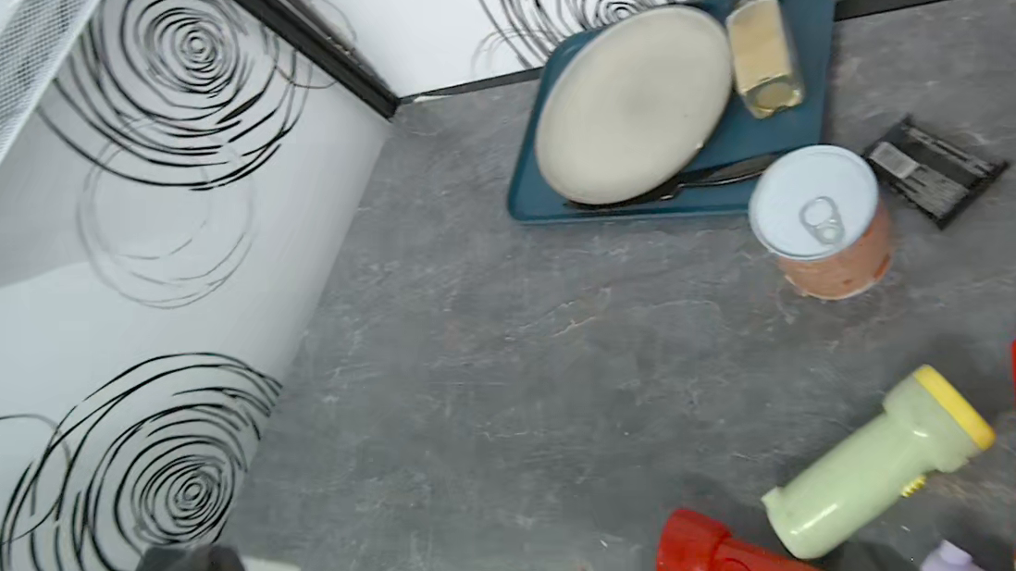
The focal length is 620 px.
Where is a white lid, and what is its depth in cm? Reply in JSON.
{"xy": [812, 207], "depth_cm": 38.8}
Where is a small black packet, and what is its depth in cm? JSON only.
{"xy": [923, 165], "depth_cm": 40.6}
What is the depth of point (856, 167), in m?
0.380
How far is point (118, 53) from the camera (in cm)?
69.9
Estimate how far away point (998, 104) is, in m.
0.406
